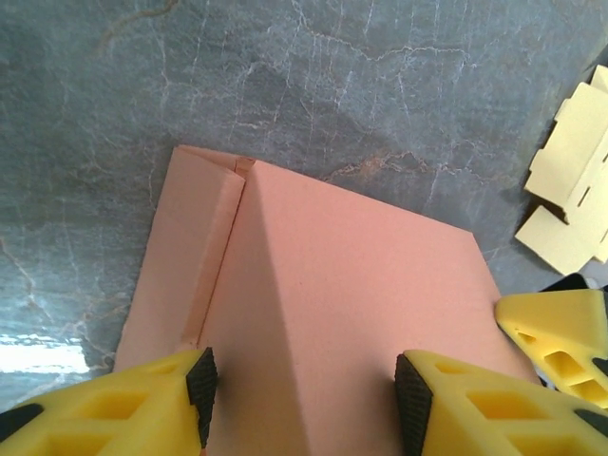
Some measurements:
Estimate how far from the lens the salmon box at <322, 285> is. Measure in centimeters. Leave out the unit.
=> 9.7
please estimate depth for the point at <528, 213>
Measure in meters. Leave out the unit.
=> 0.341
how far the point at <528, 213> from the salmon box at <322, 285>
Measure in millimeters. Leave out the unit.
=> 319
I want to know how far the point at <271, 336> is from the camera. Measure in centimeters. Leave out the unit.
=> 8.5
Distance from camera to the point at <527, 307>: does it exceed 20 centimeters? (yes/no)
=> no
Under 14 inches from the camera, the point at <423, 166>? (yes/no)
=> yes
